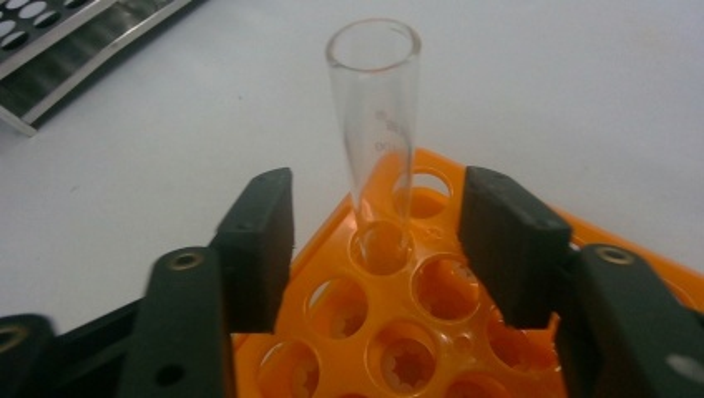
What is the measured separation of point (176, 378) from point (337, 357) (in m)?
0.06

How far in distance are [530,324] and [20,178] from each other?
0.29 metres

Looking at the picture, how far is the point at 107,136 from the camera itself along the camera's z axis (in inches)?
9.15

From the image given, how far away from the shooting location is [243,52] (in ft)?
0.83

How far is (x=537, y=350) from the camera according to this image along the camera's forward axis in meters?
0.09

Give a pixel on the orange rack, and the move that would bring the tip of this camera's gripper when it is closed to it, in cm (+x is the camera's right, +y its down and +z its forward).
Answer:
[399, 332], offset (0.4, 3.0, -1.3)

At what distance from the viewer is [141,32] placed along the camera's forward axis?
0.26 m

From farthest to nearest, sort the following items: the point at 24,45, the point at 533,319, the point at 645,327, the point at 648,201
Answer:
the point at 24,45, the point at 648,201, the point at 533,319, the point at 645,327

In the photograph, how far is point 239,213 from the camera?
78mm

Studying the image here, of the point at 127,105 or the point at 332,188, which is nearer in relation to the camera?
the point at 332,188

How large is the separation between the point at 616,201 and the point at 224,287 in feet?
0.54

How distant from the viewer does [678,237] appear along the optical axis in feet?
0.47

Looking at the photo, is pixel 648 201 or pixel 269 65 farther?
pixel 269 65

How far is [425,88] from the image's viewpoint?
0.678 feet

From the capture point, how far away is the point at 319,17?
10.16 inches

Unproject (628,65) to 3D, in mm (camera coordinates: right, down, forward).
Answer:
(147, -71, 190)

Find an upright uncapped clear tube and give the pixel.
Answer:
(377, 123)

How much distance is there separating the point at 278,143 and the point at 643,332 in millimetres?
183

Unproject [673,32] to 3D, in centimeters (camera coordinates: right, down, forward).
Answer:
(17.5, -9.1, 19.6)
